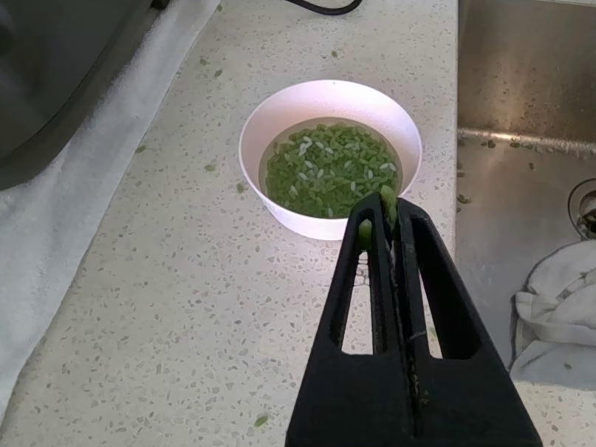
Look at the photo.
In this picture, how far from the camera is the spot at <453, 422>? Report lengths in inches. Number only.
2.6

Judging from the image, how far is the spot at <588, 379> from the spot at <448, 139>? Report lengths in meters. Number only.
0.290

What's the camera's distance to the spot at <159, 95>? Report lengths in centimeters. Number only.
41.8

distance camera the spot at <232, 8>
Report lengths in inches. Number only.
18.0

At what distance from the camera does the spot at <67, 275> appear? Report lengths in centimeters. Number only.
34.3

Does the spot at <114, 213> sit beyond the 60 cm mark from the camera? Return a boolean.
False

